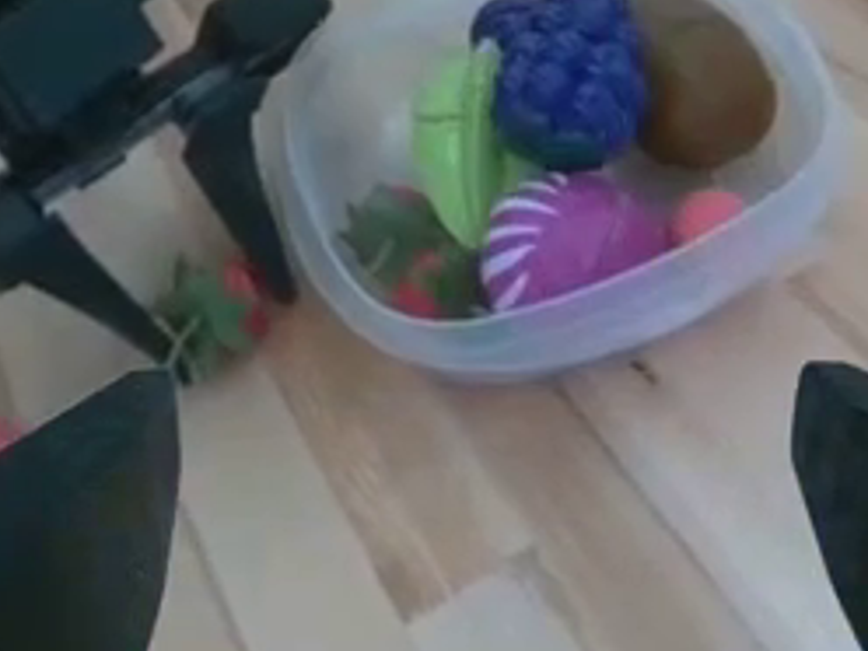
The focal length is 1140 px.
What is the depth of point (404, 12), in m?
0.491
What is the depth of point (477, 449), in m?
0.353
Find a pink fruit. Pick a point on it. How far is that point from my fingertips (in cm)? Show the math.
Where the fingertips would meet: pixel (494, 409), depth: about 10.9 cm
Pink fruit: pixel (575, 229), depth: about 32.9 cm
Ahead = object depth - fingertip depth = 32.9 - 10.9 = 22.0 cm
Right of the fingertips: about 4.5 cm
Down from the fingertips: about -1.5 cm
Total distance = sqrt(ahead^2 + right^2 + down^2) = sqrt(22.0^2 + 4.5^2 + (-1.5)^2) = 22.5 cm
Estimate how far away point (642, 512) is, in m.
0.326
